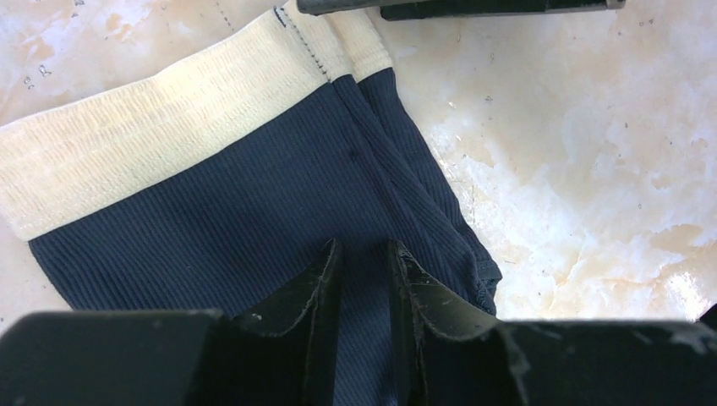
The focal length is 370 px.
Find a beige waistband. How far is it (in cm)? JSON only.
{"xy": [95, 148], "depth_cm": 13.2}
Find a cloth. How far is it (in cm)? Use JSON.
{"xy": [185, 181], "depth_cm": 13.5}
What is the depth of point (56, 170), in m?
0.131
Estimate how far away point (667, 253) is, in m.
0.181
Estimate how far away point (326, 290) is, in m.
0.103
